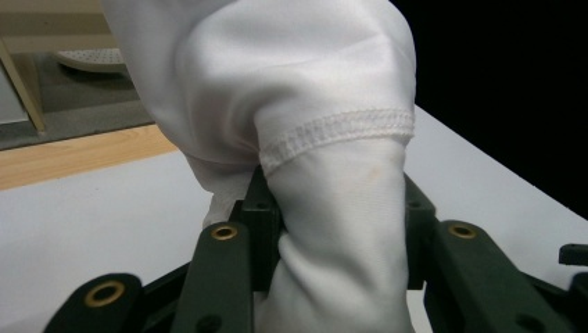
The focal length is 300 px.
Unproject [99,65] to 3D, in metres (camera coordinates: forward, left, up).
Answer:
(1.478, 0.961, 0.497)

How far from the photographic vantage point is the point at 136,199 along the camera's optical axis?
0.32m

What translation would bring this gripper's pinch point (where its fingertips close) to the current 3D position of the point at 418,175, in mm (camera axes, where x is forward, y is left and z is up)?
(328, -174, -7)

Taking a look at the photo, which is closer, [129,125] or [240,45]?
[240,45]

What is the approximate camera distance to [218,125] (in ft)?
0.28

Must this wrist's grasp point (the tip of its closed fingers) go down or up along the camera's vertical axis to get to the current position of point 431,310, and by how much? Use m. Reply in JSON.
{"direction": "down", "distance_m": 0.029}

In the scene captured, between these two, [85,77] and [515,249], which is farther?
[85,77]

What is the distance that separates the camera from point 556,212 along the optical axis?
0.43 m

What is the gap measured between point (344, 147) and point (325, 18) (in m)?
0.03

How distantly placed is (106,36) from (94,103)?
0.38 m

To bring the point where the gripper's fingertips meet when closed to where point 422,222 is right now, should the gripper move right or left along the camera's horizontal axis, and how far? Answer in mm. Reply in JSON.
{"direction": "right", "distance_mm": 23}

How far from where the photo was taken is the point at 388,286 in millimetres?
68

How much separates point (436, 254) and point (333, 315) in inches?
1.11

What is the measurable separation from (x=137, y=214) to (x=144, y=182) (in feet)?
0.15

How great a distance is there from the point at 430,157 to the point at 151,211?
412 mm

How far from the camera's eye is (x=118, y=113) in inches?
54.30

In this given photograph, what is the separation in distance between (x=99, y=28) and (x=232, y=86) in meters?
1.36

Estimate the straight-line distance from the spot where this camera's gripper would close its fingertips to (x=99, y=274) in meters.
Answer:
0.25

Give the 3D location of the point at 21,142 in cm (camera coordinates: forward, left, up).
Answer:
(116.9, 106.5, 9.3)

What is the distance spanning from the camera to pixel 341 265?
2.73 inches

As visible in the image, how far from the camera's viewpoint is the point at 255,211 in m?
0.08

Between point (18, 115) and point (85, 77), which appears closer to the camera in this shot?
point (18, 115)

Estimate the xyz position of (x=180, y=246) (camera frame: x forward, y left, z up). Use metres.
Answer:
(0.292, 0.109, -0.078)

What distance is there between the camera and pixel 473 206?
0.41 meters

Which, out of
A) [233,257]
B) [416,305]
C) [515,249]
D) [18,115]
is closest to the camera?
[233,257]

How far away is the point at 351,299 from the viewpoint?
0.07 meters

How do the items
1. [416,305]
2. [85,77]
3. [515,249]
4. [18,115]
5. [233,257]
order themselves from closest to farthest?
[233,257], [416,305], [515,249], [18,115], [85,77]
